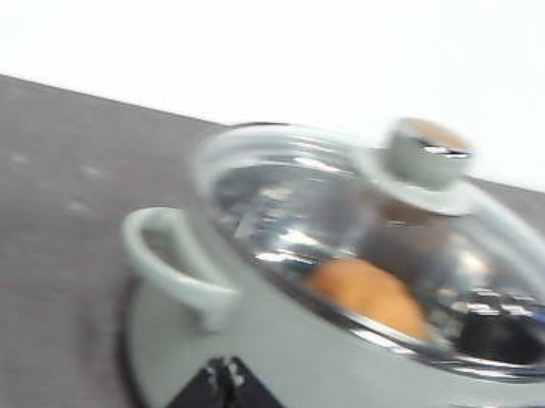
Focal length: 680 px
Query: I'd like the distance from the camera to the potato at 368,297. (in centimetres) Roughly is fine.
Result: 37 cm or so.
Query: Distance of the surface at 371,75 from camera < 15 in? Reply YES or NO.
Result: NO.
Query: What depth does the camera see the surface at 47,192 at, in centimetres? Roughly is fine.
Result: About 56 cm.
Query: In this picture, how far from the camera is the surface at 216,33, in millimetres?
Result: Around 810 mm.
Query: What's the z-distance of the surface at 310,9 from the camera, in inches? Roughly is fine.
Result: It's roughly 32 in from the lens.
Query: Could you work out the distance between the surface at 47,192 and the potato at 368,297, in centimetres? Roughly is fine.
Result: About 31 cm, straight-line.
